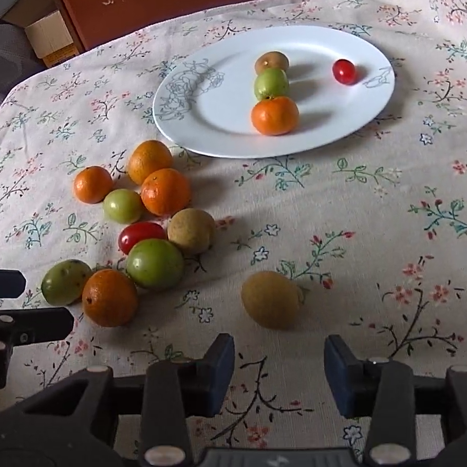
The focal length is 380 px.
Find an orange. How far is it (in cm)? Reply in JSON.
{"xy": [166, 189], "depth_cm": 23.4}
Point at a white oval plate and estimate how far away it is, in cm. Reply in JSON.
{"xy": [203, 104], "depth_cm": 30.8}
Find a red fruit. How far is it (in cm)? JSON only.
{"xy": [141, 231], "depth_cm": 22.6}
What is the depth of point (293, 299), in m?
0.18
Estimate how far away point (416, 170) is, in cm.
24.1
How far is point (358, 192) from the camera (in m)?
0.24
